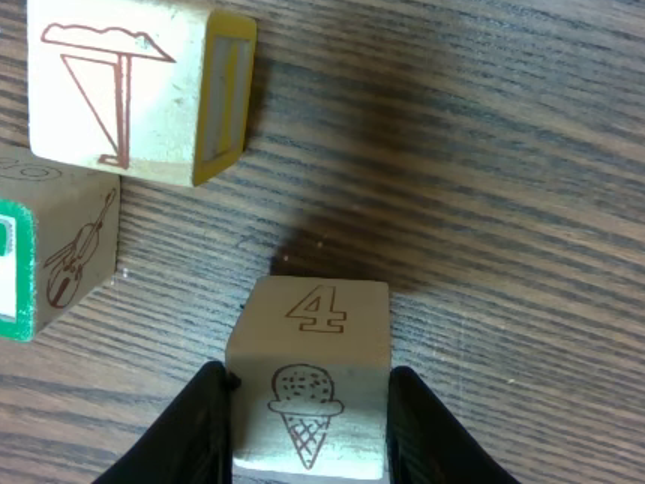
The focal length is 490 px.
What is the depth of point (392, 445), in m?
0.087
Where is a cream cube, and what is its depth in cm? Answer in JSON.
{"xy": [308, 346], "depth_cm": 8.8}
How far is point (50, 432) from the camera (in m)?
0.144
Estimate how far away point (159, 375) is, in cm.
13.2
